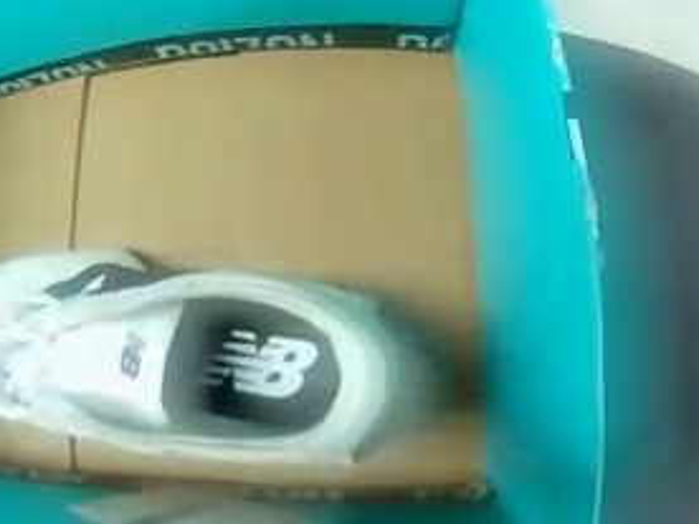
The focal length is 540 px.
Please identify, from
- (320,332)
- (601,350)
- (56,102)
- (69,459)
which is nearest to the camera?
(601,350)

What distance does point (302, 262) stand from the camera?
308mm

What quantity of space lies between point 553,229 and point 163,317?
16.3 centimetres

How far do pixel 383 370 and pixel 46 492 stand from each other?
20.3cm

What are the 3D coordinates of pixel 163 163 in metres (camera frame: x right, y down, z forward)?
(-0.116, -0.065, 0.322)

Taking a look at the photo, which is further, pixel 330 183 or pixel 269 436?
pixel 330 183

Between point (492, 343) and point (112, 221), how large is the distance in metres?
0.240

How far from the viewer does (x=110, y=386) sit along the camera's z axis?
8.21 inches

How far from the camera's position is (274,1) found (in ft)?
0.913

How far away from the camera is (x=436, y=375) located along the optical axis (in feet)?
0.968

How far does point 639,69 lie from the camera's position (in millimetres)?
331

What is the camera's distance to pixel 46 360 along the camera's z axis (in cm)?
22.1

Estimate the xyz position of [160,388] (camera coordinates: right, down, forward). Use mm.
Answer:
(-77, 51, 205)

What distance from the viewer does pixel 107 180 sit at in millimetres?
322

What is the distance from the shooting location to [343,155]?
0.316 meters

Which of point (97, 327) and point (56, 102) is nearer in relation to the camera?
point (97, 327)

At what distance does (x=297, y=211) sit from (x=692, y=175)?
0.898ft
